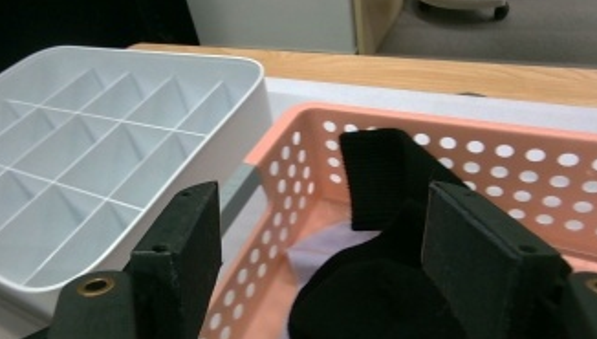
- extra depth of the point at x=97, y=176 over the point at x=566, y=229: 3.8 inches
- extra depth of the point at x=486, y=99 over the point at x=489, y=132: 5.9 inches
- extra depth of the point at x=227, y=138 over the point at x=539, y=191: 2.3 inches
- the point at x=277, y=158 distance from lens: 9.7 inches
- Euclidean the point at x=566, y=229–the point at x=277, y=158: 6.9 inches
